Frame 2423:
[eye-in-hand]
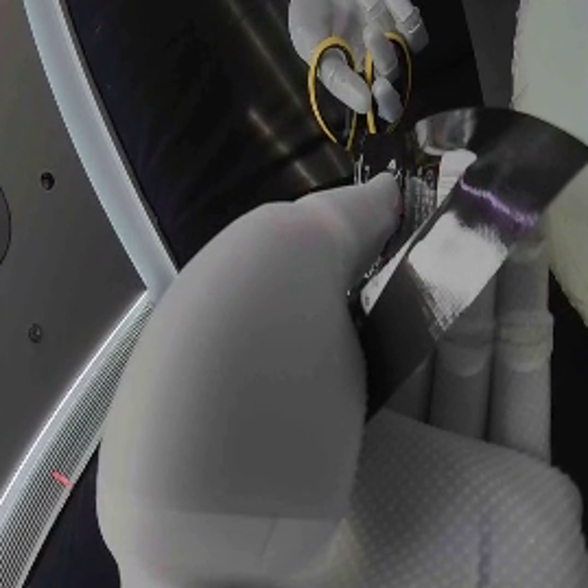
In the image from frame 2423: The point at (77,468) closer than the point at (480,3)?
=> no
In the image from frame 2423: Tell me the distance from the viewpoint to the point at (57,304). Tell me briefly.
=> Estimated at 4.2 feet.
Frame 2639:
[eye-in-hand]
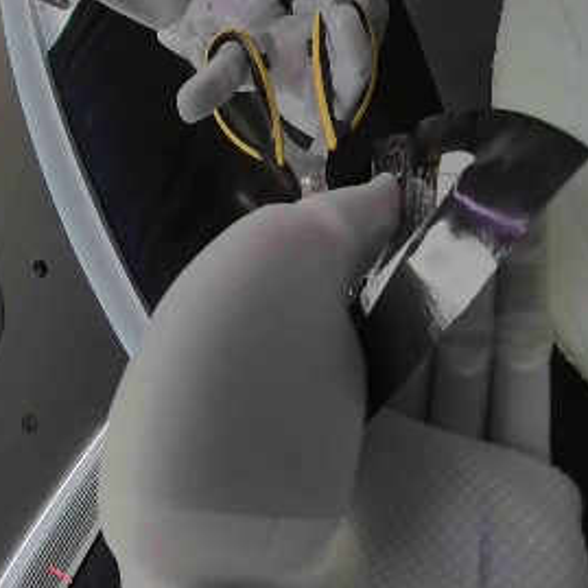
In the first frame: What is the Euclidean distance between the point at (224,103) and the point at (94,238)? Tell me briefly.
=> About 3.0 feet, straight-line.
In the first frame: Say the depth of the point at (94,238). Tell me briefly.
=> About 4.7 feet.
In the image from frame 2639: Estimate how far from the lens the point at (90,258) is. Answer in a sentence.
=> It's roughly 4.8 feet from the lens.
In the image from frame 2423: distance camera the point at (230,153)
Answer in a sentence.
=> I'd say 4.6 feet.
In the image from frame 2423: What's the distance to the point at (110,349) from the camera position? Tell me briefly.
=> Estimated at 4.9 feet.
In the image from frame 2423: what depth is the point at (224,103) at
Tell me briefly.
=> Estimated at 4.1 feet.
